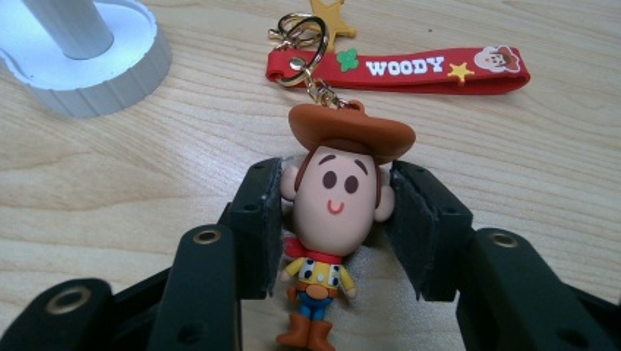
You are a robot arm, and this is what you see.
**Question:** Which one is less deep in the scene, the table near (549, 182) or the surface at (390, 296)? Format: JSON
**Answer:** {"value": "surface at (390, 296)"}

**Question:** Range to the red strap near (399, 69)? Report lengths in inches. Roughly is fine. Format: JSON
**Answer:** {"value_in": 5}

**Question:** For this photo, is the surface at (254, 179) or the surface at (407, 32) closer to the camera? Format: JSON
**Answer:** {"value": "surface at (254, 179)"}

